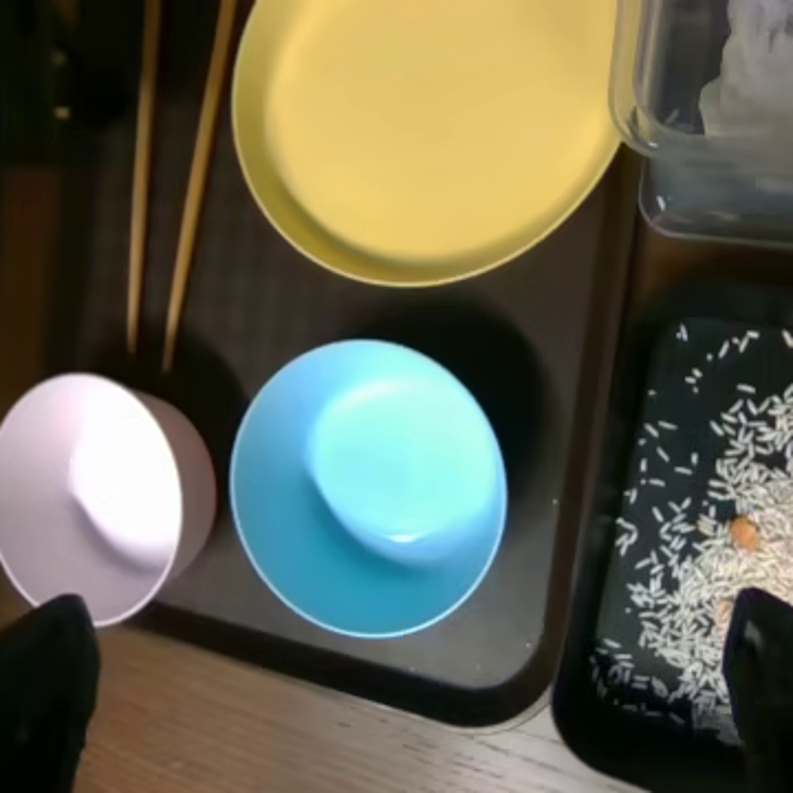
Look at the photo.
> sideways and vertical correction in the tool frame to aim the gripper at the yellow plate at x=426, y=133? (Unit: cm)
It's 1.2 centimeters right and 4.4 centimeters up in the gripper's frame.
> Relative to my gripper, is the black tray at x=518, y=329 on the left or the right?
Hmm, right.
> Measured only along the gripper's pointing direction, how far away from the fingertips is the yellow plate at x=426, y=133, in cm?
About 27.3 centimeters along the axis.
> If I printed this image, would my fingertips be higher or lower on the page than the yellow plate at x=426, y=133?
In the image, the fingertips appear lower than the yellow plate at x=426, y=133.
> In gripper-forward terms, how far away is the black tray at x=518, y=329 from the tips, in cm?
Close to 22.3 centimeters.
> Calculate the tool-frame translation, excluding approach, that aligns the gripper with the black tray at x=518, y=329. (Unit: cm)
In the end effector's frame, pointing the fingers straight at the black tray at x=518, y=329 calls for a shift of 5.1 centimeters right and 3.2 centimeters down.
